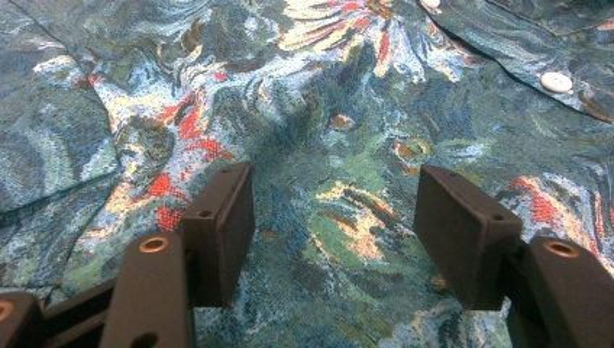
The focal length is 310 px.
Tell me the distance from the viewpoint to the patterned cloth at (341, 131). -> 13.1 centimeters
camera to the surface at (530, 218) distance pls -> 11.2 centimeters
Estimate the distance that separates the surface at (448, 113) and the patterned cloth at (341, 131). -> 5.1 centimeters
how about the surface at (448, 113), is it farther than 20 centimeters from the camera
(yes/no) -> no
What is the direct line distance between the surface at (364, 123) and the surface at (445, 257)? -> 6.9 centimeters
